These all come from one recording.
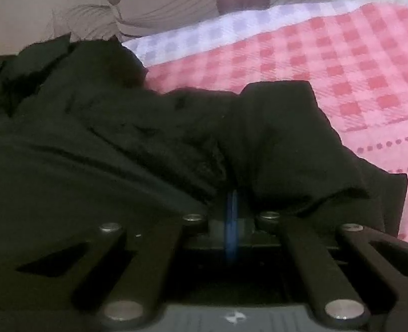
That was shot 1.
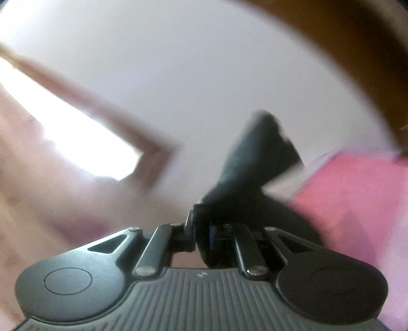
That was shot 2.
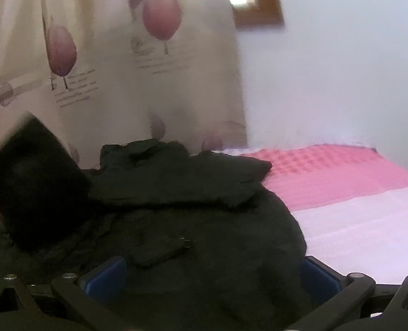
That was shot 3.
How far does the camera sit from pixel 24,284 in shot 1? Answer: It's roughly 6.5 centimeters from the lens.
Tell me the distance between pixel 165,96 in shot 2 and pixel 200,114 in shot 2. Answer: The distance is about 9.4 centimeters.
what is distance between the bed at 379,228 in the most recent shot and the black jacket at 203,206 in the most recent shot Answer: That's roughly 23.9 centimeters.
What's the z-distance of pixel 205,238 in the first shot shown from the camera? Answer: Maybe 9.8 centimeters.
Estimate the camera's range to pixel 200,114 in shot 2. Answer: I'd estimate 41.8 centimeters.
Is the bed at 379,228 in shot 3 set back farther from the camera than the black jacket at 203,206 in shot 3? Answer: nope
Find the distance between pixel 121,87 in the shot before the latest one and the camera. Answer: Its depth is about 40.7 centimeters.
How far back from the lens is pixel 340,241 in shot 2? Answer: 23.6 centimeters.
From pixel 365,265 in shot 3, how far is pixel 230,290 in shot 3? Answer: 14.9 centimeters or so.
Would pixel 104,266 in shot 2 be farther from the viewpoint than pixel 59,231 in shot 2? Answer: nope
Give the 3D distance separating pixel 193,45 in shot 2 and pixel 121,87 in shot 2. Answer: Around 20.5 centimeters, point to point.
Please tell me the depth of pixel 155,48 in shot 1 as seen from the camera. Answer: About 37.4 centimeters.
